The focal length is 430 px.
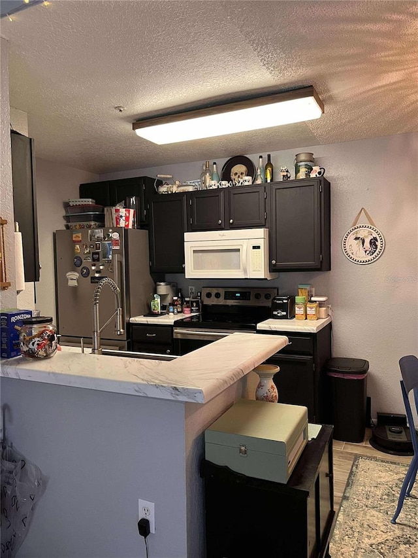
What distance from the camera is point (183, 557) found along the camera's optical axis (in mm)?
1442

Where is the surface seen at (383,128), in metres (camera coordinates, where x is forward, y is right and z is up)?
(3.46, 1.41, 1.21)

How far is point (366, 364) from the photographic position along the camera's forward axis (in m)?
3.66

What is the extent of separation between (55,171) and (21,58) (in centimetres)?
240

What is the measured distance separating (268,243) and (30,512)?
9.19 ft

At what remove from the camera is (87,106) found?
2795mm

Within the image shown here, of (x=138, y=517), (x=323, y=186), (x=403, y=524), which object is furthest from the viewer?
(x=323, y=186)

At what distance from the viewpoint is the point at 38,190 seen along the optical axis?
423 centimetres

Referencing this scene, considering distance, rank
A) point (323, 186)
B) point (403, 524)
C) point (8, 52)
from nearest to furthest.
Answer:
point (8, 52) → point (403, 524) → point (323, 186)

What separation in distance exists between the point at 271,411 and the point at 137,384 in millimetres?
606

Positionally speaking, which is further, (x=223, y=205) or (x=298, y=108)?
(x=223, y=205)

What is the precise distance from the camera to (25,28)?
185cm

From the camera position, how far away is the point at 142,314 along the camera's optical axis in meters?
4.32

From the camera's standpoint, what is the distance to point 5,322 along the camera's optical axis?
1.69 metres

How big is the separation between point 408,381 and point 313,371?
45.6 inches

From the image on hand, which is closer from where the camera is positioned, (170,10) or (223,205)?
(170,10)

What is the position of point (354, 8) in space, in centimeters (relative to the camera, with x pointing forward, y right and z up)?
(176, 60, 111)

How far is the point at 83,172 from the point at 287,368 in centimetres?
311

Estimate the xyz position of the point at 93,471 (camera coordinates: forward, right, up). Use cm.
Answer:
(161, -44, -73)

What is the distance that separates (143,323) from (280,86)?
244 centimetres

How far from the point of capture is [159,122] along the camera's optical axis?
2.97m

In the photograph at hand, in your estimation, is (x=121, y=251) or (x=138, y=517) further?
(x=121, y=251)

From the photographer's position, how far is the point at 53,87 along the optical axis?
248 centimetres
